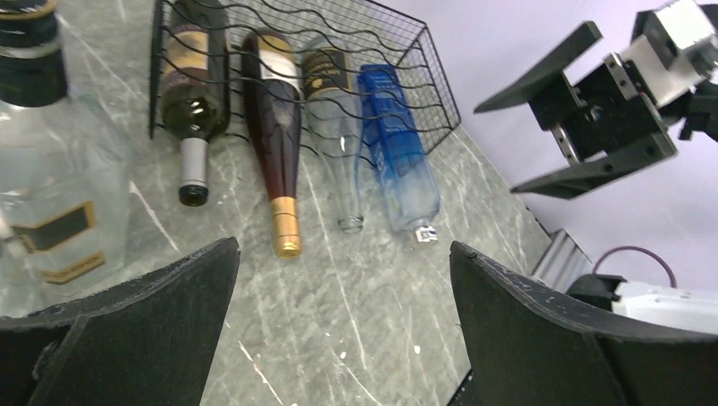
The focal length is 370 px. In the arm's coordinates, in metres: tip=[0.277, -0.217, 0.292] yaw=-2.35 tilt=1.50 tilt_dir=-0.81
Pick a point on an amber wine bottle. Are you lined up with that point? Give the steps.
Amber wine bottle: at (270, 72)
Where the gripper would land, going straight down: (216, 366)
Gap right in the image ~ -0.025 m (measured parallel to the ground, though from here the point appears right of the landing spot)
Gap up in the image ~ 0.327 m
Image right, in the arm's axes = (cos(yaw), sin(yaw)) = (cos(-2.35), sin(-2.35)) = (-0.703, -0.711)
Image up, in the arm's axes = (-sin(yaw), cos(yaw)) = (0.711, -0.703)
Move = gap right * image right + gap up * image up = -0.025 * (-0.703, -0.711) + 0.327 * (0.711, -0.703) = (0.250, -0.212) m
Target = tip + move = (0.277, -0.217) + (0.250, -0.212) = (0.527, -0.429) m
Distance to move = sqrt(0.250**2 + (-0.212)**2) = 0.328 m
Lined up (within 0.02 m)? 0.328 >= 0.02, so no
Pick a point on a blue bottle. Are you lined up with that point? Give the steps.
Blue bottle: at (392, 139)
Where the gripper would land, going straight down: (216, 366)
Gap right in the image ~ 0.163 m
Gap up in the image ~ 0.309 m
Image right, in the arm's axes = (cos(yaw), sin(yaw)) = (cos(-2.35), sin(-2.35)) = (-0.703, -0.711)
Image up, in the arm's axes = (-sin(yaw), cos(yaw)) = (0.711, -0.703)
Move = gap right * image right + gap up * image up = 0.163 * (-0.703, -0.711) + 0.309 * (0.711, -0.703) = (0.105, -0.333) m
Target = tip + move = (0.277, -0.217) + (0.105, -0.333) = (0.382, -0.550) m
Distance to move = sqrt(0.105**2 + (-0.333)**2) = 0.349 m
Lined up (within 0.02 m)? 0.349 >= 0.02, so no
